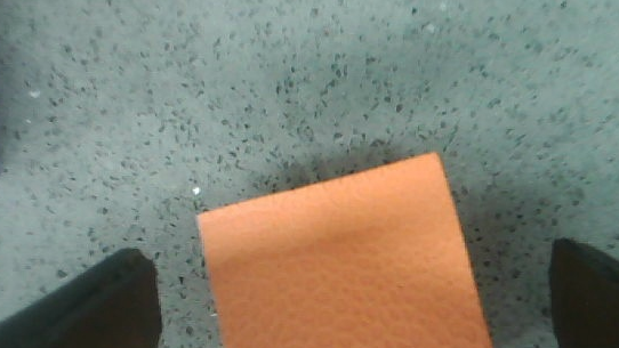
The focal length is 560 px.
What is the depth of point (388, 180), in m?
0.130
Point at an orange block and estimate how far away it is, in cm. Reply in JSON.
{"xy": [354, 331], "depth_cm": 12.2}
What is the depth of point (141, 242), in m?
0.189
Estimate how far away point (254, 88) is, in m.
0.201
